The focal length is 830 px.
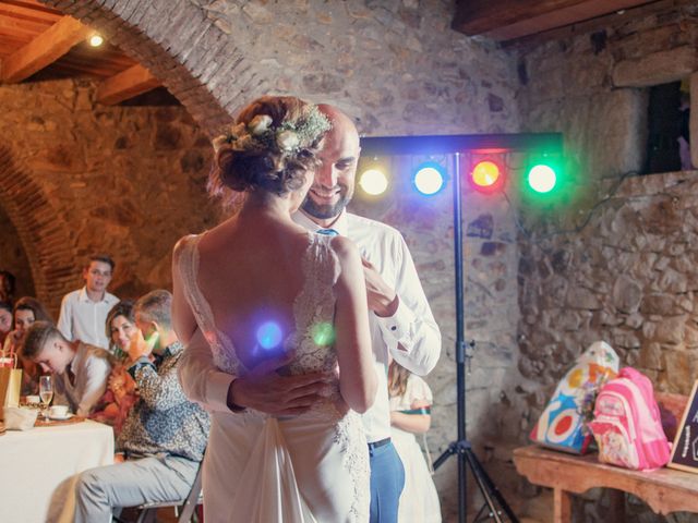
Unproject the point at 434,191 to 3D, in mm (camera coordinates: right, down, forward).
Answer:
(435, -357, 4211)

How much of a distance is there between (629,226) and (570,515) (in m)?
1.60

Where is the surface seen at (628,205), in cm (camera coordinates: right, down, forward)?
(154, -31, 456)

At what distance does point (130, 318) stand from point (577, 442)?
2.26m

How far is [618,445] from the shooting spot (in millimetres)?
3705

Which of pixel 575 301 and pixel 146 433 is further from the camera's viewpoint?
pixel 575 301

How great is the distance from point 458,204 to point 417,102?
0.89m

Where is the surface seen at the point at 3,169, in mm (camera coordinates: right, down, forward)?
(-2942, -785, 7062)

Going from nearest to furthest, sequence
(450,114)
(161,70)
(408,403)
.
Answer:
(408,403) → (161,70) → (450,114)

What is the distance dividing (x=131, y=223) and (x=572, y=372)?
4.32 m

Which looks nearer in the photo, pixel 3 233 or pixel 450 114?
pixel 450 114

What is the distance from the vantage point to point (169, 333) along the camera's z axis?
12.2ft

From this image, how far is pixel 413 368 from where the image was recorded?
6.81 ft

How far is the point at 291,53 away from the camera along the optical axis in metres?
4.29

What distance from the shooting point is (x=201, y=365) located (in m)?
1.71

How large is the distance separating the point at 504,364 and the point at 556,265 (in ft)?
2.32

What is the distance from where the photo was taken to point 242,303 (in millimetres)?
1600

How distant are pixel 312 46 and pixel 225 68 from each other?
0.54 m

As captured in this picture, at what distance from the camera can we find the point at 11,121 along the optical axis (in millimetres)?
6957

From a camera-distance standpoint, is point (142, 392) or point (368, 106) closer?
point (142, 392)

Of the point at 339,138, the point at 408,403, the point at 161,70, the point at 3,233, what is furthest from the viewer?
the point at 3,233

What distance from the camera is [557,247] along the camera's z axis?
4961mm

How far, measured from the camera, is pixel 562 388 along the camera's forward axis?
13.5 feet
